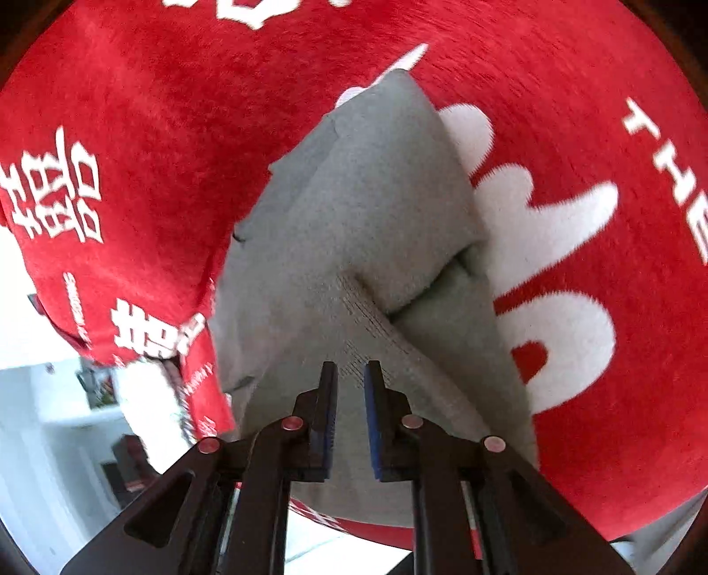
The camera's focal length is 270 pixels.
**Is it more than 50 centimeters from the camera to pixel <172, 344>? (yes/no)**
Yes.

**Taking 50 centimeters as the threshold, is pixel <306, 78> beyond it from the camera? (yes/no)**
No.

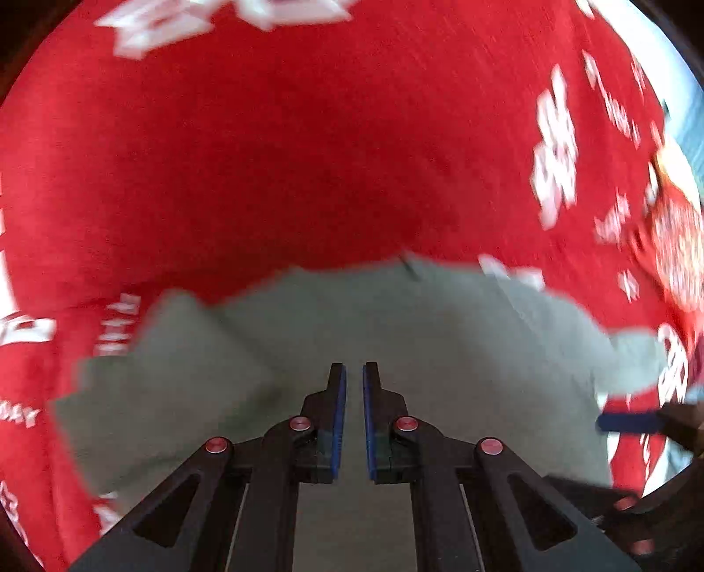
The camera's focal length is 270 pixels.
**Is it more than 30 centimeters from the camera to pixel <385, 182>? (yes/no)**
No.

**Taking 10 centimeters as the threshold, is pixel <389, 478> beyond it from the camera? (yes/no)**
No.

